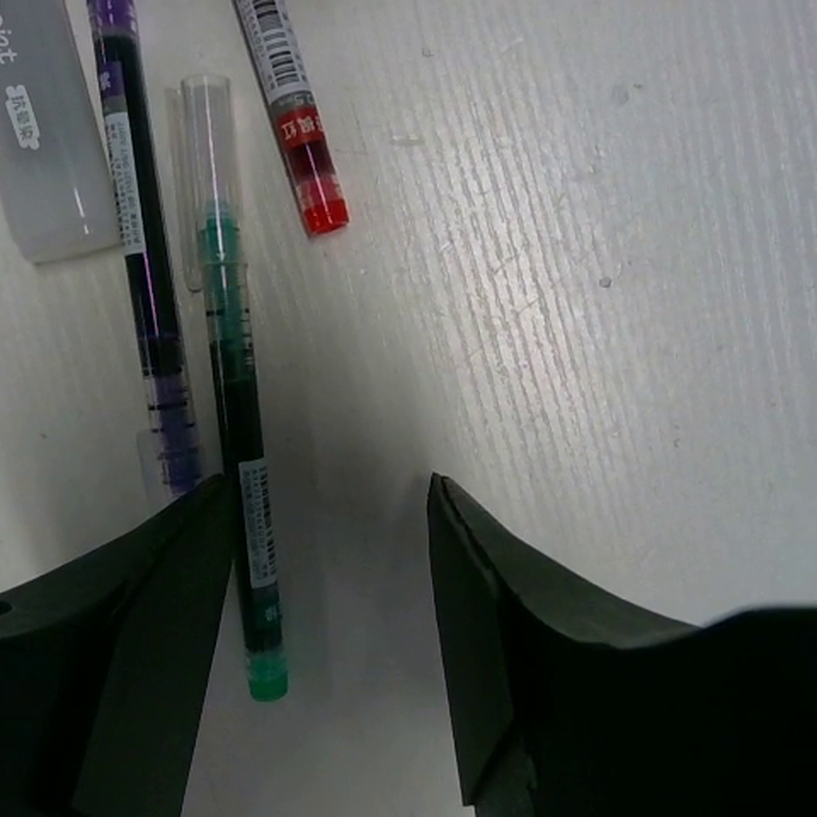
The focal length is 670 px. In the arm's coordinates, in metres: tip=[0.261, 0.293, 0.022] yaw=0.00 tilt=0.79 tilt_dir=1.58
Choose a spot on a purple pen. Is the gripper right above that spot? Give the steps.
Purple pen: at (148, 257)
Spot straight below the gripper: (333, 485)
Error right in the picture ~ -0.040 m
Error up in the picture ~ 0.051 m
Picture right, in the arm's axes = (cos(yaw), sin(yaw)) = (cos(0.00), sin(0.00)) = (1.000, 0.000)
Picture up, in the arm's axes = (-sin(yaw), cos(yaw)) = (0.000, 1.000)
Move = error right * picture right + error up * picture up = -0.040 * (1.000, 0.000) + 0.051 * (0.000, 1.000) = (-0.040, 0.051) m
Goal = tip + move = (0.261, 0.293) + (-0.040, 0.051) = (0.221, 0.344) m
Distance to move = sqrt((-0.040)**2 + 0.051**2) = 0.065 m
Lined up (within 0.02 m)? 0.065 >= 0.02, so no
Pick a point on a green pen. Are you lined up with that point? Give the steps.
Green pen: at (232, 443)
Spot straight below the gripper: (333, 485)
Error right in the picture ~ -0.023 m
Error up in the picture ~ 0.010 m
Picture right, in the arm's axes = (cos(yaw), sin(yaw)) = (cos(0.00), sin(0.00)) = (1.000, 0.000)
Picture up, in the arm's axes = (-sin(yaw), cos(yaw)) = (0.000, 1.000)
Move = error right * picture right + error up * picture up = -0.023 * (1.000, 0.000) + 0.010 * (0.000, 1.000) = (-0.023, 0.010) m
Goal = tip + move = (0.261, 0.293) + (-0.023, 0.010) = (0.238, 0.303) m
Distance to move = sqrt((-0.023)**2 + 0.010**2) = 0.025 m
Lined up (within 0.02 m)? 0.025 >= 0.02, so no
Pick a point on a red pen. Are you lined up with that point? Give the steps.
Red pen: at (291, 119)
Spot straight below the gripper: (333, 485)
Error right in the picture ~ -0.009 m
Error up in the picture ~ 0.080 m
Picture right, in the arm's axes = (cos(yaw), sin(yaw)) = (cos(0.00), sin(0.00)) = (1.000, 0.000)
Picture up, in the arm's axes = (-sin(yaw), cos(yaw)) = (0.000, 1.000)
Move = error right * picture right + error up * picture up = -0.009 * (1.000, 0.000) + 0.080 * (0.000, 1.000) = (-0.009, 0.080) m
Goal = tip + move = (0.261, 0.293) + (-0.009, 0.080) = (0.252, 0.373) m
Distance to move = sqrt((-0.009)**2 + 0.080**2) = 0.081 m
Lined up (within 0.02 m)? 0.081 >= 0.02, so no
